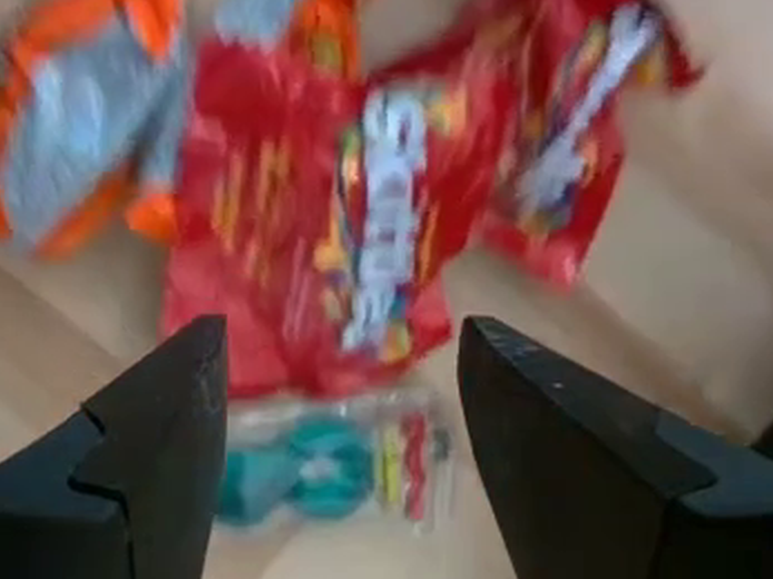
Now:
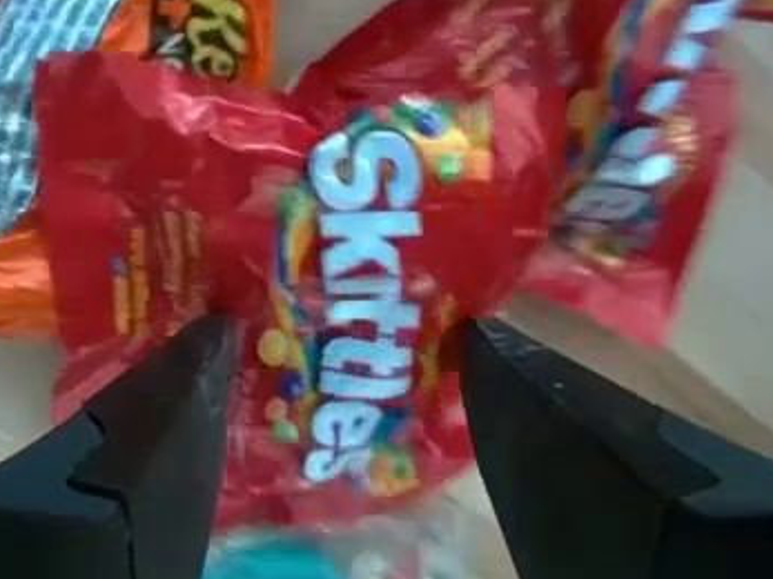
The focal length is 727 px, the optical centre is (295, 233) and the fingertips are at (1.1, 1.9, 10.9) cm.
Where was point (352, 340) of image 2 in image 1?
[380, 243]
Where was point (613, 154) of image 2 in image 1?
[547, 154]
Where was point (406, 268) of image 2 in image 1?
[415, 186]
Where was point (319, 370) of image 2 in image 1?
[357, 268]
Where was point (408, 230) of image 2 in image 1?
[417, 161]
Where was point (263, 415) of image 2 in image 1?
[317, 303]
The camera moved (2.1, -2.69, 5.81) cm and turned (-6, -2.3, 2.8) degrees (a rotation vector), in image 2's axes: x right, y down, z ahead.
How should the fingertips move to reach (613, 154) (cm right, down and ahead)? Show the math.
In image 1: (547, 154)
Lens distortion: small
Corrected for the turn = (547, 154) rotated by (6, 2.3, -2.8) degrees = (579, 61)
Disparity in y = 61 - 154 = -93 px
Pixels from centre = 61 - 233 = -172 px
Depth = (focal length * move down - pixels from centre * move ahead) / disparity = (727 * (-2.69) - (-172) * 5.81) / (-93) = (-1955.63 - (-999.32)) / (-93) = -956.31 / (-93) = 10.3 cm
Right of the camera = (x - centre x) * depth / focal length = (613 - 295) * 10.3 / 727 = 4.5 cm
Down from the camera = (y - centre y) * depth / focal length = (154 - 233) * 10.3 / 727 = -1.1 cm
Offset = (right, down, depth) - fingertips = (4.5, -1.1, 10.3) - (1.1, 1.9, 10.9) = (3.4, -3.0, -0.6) cm
Between the fingers? no
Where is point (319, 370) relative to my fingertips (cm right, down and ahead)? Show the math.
In image 1: (357, 268)
Lens distortion: small
Corrected for the turn = (357, 268) rotated by (6, 2.3, -2.8) degrees = (386, 188)
Disparity in y = 188 - 370 = -182 px
Pixels from centre = 188 - 233 = -45 px
Depth = (focal length * move down - pixels from centre * move ahead) / disparity = (727 * (-2.69) - (-45) * 5.81) / (-182) = (-1955.63 - (-261.45)) / (-182) = -1694.18 / (-182) = 9.3 cm
Right of the camera = (x - centre x) * depth / focal length = (319 - 295) * 9.3 / 727 = 0.3 cm
Down from the camera = (y - centre y) * depth / focal length = (370 - 233) * 9.3 / 727 = 1.8 cm
Offset = (right, down, depth) - fingertips = (0.3, 1.8, 9.3) - (1.1, 1.9, 10.9) = (-0.8, -0.1, -1.6) cm
Between the fingers? yes
